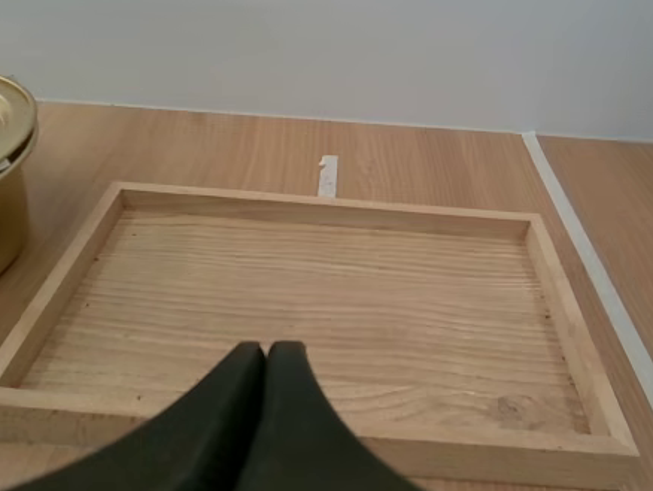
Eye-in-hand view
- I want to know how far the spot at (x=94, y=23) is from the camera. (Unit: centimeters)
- Around 43.7 centimeters.
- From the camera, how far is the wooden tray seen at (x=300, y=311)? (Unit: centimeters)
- Around 29.5 centimeters.
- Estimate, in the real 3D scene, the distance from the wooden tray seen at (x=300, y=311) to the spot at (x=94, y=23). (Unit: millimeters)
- Around 299 millimeters.
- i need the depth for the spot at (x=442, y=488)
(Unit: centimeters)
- Around 23.4 centimeters.
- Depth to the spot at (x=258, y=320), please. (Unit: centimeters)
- Around 28.9 centimeters.
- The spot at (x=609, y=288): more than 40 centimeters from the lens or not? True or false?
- False.
